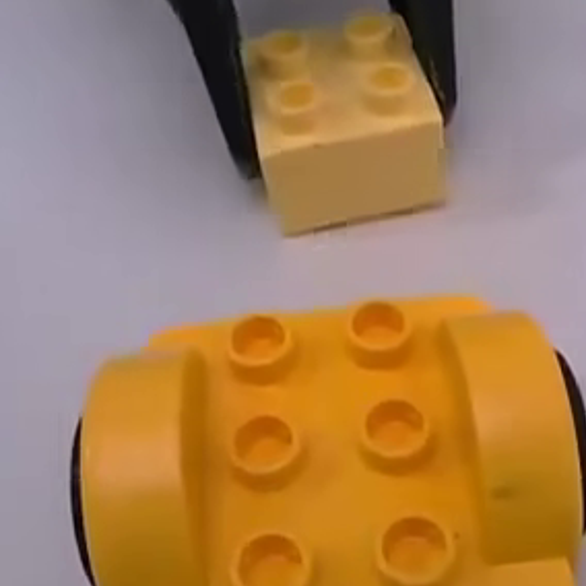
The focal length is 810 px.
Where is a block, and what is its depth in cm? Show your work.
Location: (345, 112)
Opposite edges: (328, 32), (366, 218)
Size in pixels = √((366 − 328)² + (218 − 32)²) = 190 px
Physical size ≈ 3.6 cm
Distance from the camera = focal length × physical size / size in pixels = 810 × 3.6 / 190 = 15.3 cm
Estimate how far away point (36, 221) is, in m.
0.16
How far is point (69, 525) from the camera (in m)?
0.12
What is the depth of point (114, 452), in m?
0.09
